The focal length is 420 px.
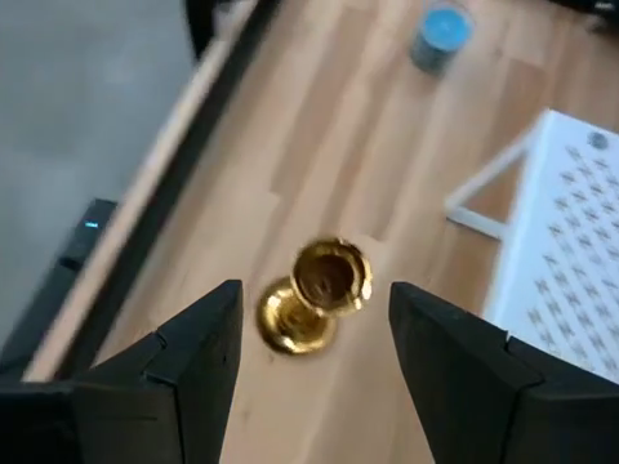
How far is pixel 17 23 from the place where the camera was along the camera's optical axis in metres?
1.344

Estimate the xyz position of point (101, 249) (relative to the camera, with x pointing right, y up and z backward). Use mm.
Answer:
(-174, -15, -337)

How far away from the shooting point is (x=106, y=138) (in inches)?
49.52

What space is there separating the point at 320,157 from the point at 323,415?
22.4 cm

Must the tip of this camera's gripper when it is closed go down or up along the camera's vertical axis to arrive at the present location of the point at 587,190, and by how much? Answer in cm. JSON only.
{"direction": "up", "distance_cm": 4.3}

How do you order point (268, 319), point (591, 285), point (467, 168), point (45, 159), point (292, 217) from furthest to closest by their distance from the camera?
1. point (45, 159)
2. point (467, 168)
3. point (292, 217)
4. point (268, 319)
5. point (591, 285)

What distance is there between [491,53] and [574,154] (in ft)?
0.833

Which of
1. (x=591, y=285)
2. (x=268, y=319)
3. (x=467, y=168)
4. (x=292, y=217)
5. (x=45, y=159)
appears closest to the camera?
(x=591, y=285)

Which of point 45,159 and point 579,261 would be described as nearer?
point 579,261

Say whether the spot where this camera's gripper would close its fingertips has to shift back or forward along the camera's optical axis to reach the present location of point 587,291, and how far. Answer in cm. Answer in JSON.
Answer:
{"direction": "forward", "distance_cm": 10.9}

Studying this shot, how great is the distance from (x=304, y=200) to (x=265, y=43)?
17.2 cm

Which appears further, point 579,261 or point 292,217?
point 292,217

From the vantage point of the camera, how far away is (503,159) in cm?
28.8

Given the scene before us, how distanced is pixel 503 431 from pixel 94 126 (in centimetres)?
143.6

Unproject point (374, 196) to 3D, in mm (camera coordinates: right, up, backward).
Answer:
(59, 32, -389)

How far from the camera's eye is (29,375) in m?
0.308

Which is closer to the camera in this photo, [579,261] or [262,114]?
[579,261]

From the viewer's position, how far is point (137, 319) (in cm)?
33.5

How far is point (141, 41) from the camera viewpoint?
1369 mm

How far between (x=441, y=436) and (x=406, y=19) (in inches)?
17.94

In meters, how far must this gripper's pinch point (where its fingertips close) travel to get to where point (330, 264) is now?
0.066

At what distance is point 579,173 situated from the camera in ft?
0.775

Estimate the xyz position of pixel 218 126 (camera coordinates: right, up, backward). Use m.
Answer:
(-0.086, 0.099, -0.390)

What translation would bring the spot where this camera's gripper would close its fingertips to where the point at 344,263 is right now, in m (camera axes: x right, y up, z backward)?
(0.011, 0.007, -0.065)

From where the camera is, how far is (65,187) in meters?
1.199

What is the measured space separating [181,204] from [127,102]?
1116 mm

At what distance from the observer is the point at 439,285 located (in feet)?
1.221
